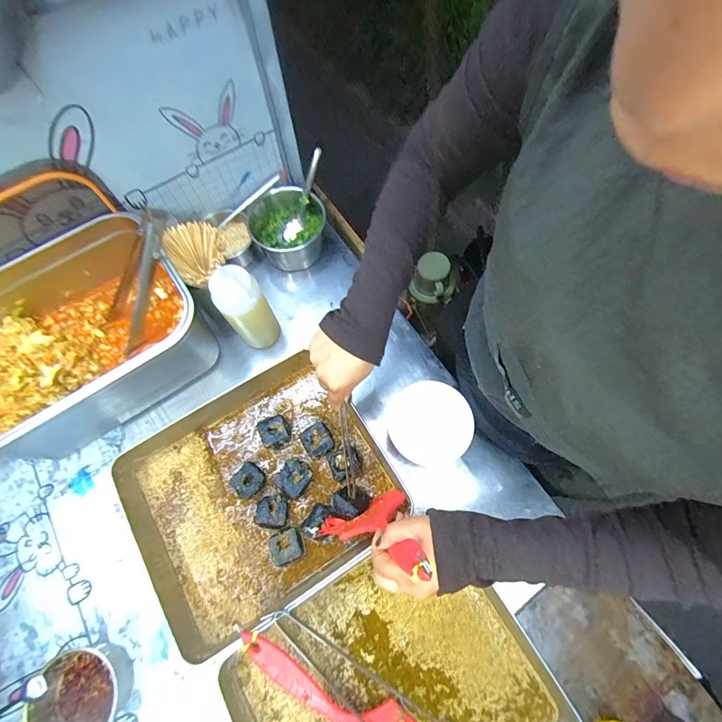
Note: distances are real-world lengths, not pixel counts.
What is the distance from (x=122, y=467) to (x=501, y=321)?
0.54 metres

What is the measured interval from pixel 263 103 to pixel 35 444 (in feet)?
1.93

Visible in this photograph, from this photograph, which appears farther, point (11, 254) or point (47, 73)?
point (11, 254)

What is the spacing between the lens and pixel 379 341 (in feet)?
1.39

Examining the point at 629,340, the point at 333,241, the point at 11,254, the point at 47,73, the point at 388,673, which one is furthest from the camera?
the point at 333,241

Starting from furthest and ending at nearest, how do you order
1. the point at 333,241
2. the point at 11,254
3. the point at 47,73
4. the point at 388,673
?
the point at 333,241, the point at 11,254, the point at 388,673, the point at 47,73

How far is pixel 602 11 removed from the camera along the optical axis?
0.594 feet

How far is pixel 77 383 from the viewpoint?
553 millimetres

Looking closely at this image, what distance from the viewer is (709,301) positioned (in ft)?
0.56

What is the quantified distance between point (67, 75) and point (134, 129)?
0.10 metres

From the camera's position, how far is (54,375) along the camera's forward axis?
0.54m

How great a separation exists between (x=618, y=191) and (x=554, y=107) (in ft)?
0.21

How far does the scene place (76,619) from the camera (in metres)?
0.50

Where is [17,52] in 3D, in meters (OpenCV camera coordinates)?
(-0.320, -0.288, 0.350)

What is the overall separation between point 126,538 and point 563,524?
0.57 meters

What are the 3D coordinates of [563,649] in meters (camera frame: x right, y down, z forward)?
(0.263, 0.375, 0.488)

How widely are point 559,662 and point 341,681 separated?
28.1cm

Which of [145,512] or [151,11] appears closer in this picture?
[151,11]

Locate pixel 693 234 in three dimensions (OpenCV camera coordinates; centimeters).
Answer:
(14.9, -5.7, 16.8)

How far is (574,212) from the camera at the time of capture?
22.2 centimetres

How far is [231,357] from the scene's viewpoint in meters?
0.63

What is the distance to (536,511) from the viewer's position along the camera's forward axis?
541mm

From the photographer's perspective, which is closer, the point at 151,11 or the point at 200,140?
the point at 151,11
